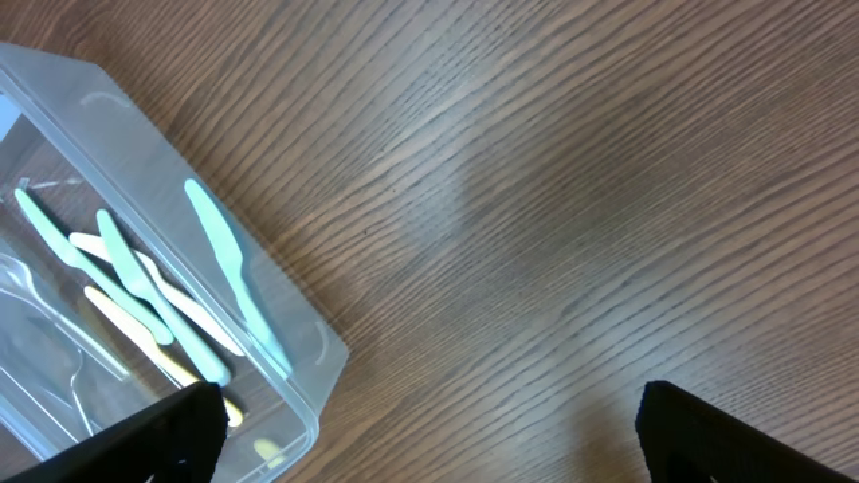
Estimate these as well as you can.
Relative to my fingers, the pale plastic utensil at x=87, y=242 is on my left.
The axial distance from the jaws to the pale plastic utensil at x=87, y=242 is 25 cm.
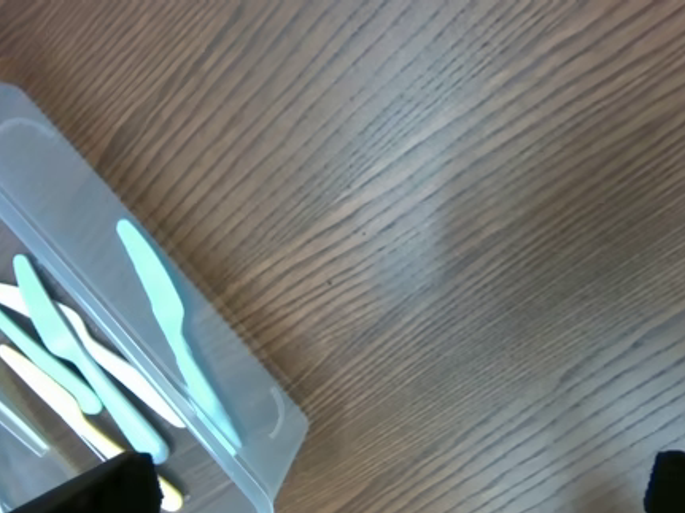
Relative to my fingers, the pale blue knife at x=162, y=293 is on my left.
The axial distance from the jaws to the pale plastic utensil at x=3, y=293 is 25 cm.
